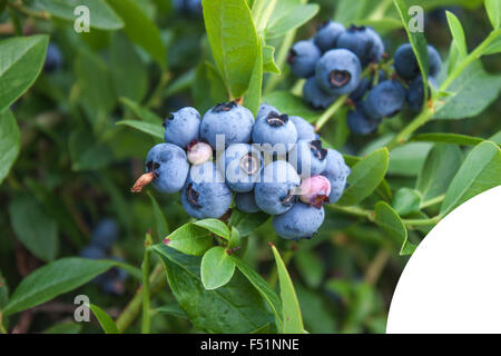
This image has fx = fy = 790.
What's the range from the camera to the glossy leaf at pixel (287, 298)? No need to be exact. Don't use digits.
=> two hundred nineteen millimetres
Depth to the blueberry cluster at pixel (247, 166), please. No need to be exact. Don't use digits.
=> two hundred twenty-eight millimetres
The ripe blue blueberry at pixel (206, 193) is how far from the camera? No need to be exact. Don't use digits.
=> two hundred twenty-seven millimetres
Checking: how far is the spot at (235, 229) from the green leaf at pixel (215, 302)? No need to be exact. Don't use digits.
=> twenty-nine millimetres
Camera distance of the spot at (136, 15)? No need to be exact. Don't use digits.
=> three hundred twenty-one millimetres
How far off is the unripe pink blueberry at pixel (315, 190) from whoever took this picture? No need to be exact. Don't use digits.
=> two hundred thirty-four millimetres
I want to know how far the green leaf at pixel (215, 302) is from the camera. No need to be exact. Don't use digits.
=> two hundred fifty-two millimetres
